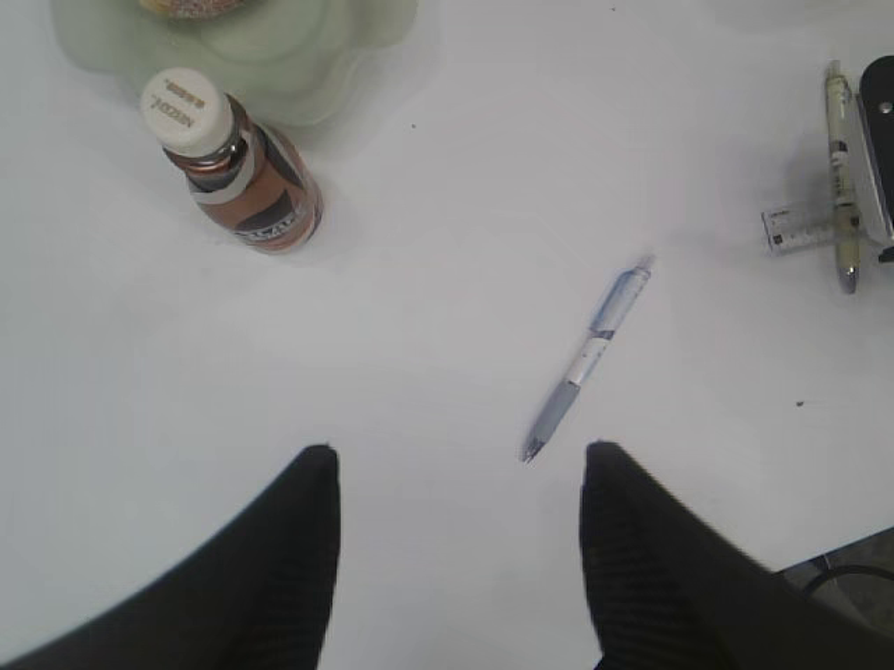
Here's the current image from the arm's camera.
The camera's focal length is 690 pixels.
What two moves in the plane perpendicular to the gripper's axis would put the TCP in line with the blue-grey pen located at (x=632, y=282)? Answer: right by 10.8 cm / down by 6.1 cm
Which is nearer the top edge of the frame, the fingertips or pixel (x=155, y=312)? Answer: pixel (x=155, y=312)
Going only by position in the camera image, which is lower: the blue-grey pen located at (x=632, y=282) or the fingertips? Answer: the fingertips
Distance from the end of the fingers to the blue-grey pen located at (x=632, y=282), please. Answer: 32.3 cm
